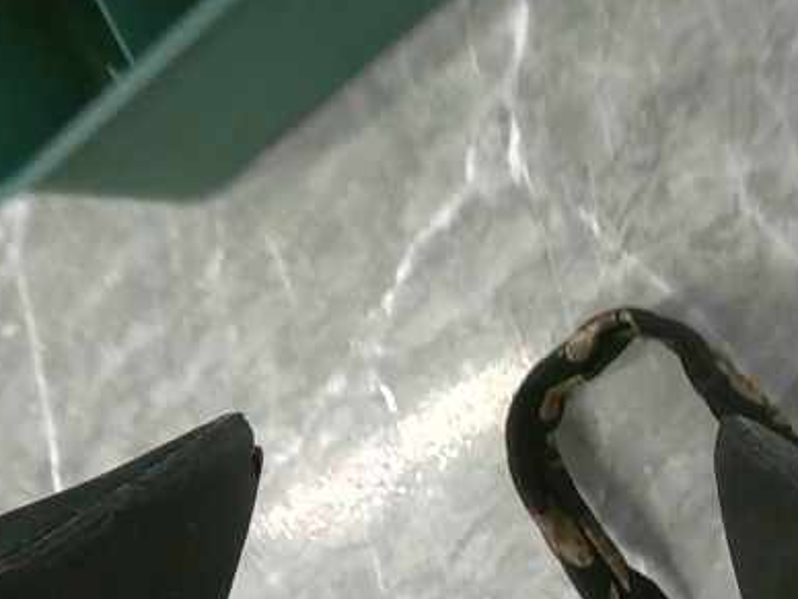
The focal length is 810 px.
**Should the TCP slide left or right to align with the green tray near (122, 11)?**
left

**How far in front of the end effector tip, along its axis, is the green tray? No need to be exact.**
140 mm

